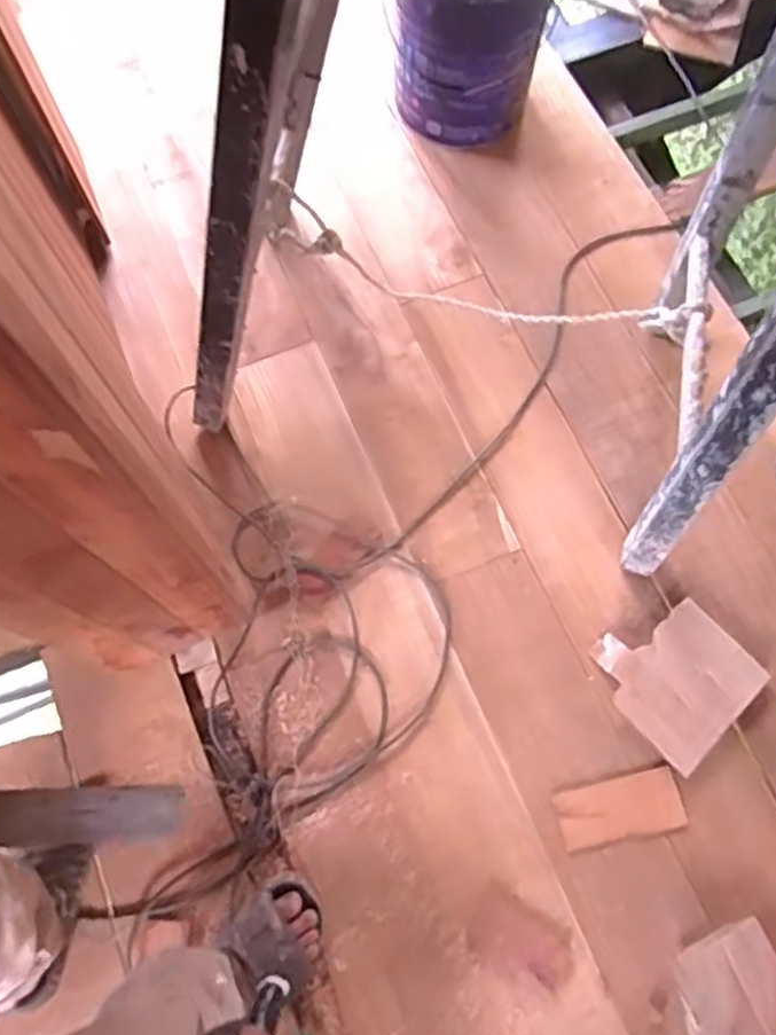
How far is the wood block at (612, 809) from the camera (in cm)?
116.9
